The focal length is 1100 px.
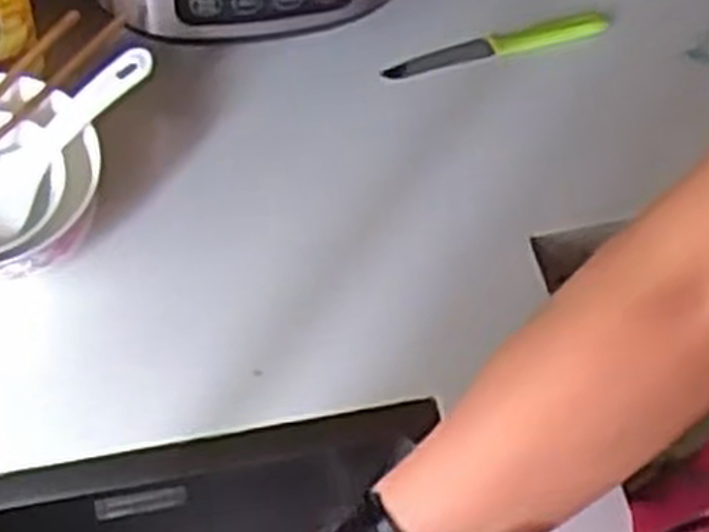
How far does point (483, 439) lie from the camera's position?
465 mm

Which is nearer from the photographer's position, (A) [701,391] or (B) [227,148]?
(A) [701,391]

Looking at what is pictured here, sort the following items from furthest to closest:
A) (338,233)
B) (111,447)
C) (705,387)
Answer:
(338,233), (111,447), (705,387)

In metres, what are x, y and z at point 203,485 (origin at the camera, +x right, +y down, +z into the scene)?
(-0.099, 0.144, 0.714)

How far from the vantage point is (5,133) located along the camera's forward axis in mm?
726

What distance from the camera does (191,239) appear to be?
77.9 cm

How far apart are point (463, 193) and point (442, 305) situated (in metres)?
0.105

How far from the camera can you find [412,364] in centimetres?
75.6

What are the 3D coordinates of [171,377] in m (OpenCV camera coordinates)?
(-0.120, 0.073, 0.716)

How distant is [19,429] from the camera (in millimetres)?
676

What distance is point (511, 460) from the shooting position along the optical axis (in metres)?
0.463

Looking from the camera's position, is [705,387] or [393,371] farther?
[393,371]

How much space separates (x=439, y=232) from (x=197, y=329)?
204mm

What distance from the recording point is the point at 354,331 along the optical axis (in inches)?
30.36

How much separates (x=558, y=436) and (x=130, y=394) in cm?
33.4

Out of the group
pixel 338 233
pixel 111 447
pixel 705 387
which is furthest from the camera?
pixel 338 233

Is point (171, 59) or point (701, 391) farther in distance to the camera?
point (171, 59)

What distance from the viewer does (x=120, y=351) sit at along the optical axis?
0.719 metres

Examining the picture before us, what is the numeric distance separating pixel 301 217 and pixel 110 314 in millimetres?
164

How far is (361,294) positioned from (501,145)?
178 millimetres

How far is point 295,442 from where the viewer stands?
711 millimetres

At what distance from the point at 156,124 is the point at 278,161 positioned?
0.315ft

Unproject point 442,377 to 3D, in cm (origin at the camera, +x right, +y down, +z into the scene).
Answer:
(5.8, 7.5, 75.0)
